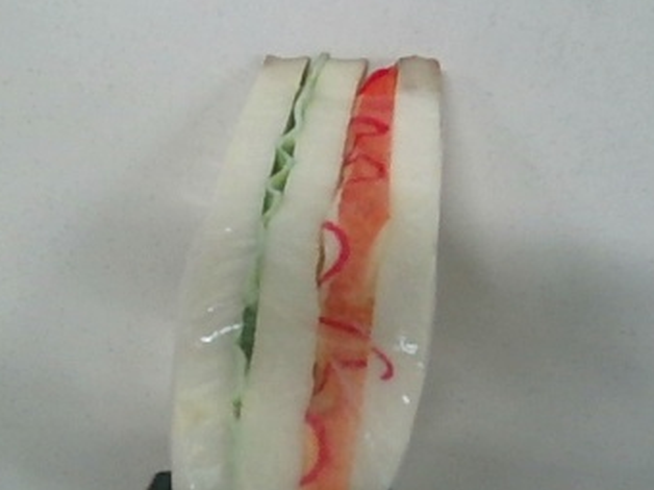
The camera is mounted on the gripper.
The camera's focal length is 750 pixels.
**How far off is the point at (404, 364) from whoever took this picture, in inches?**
Estimated at 5.3 in.

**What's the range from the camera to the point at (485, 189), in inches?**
Approximately 8.0 in.

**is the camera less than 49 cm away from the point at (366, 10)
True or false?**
true

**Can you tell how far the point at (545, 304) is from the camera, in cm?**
It's roughly 20.9 cm from the lens.

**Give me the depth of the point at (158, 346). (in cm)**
Its depth is about 21.8 cm.

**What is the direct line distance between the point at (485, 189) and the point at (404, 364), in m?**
Around 0.084 m, point to point.

